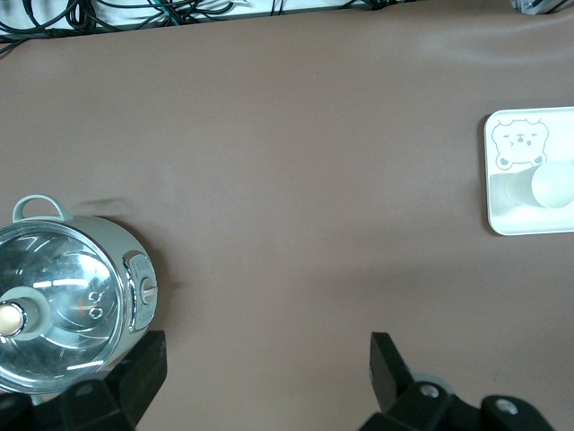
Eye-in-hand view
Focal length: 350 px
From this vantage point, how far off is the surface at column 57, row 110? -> 60.5 cm
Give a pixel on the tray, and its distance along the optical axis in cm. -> column 526, row 221, 61.6 cm
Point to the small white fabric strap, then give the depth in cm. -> This photo doesn't show any small white fabric strap.
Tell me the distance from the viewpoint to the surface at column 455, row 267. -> 62.0 cm
